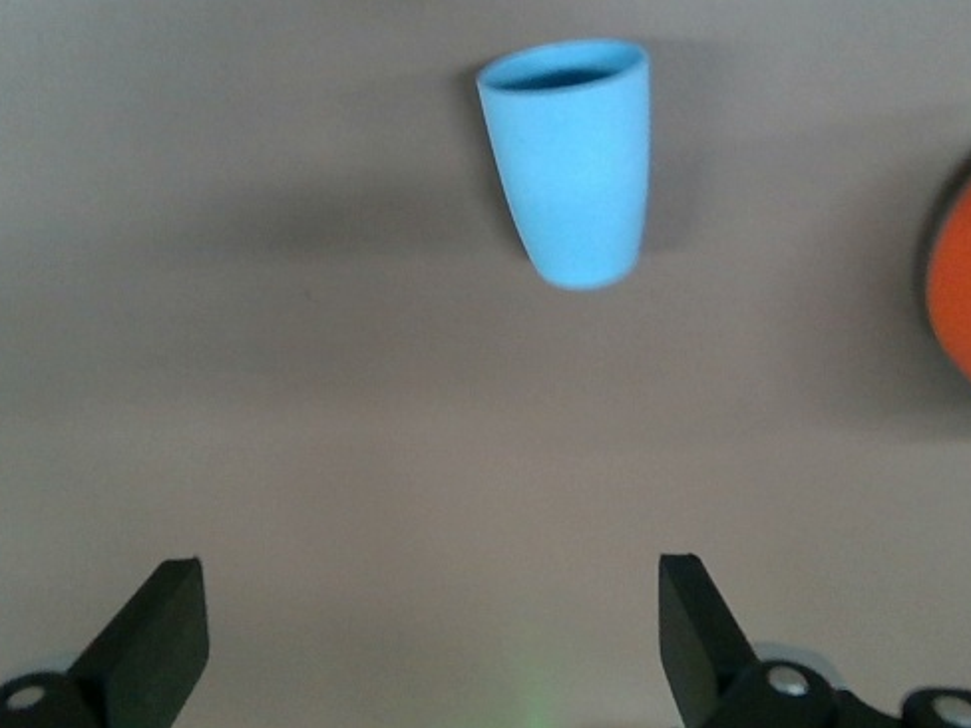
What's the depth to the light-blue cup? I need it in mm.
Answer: 323 millimeters.
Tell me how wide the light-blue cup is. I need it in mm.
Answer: 69 millimeters.
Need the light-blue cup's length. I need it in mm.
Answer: 121 millimeters.
